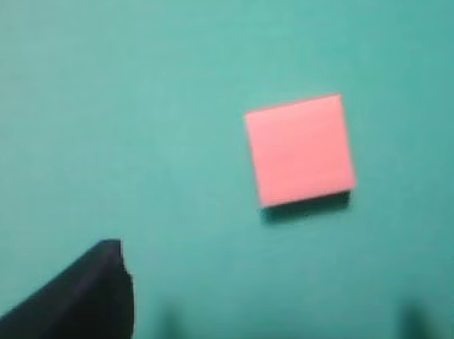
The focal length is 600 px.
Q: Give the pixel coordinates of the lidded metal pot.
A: lidded metal pot not found
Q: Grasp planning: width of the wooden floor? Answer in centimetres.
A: not in frame
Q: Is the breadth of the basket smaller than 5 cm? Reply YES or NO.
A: no basket visible
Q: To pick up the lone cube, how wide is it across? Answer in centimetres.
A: 3.0
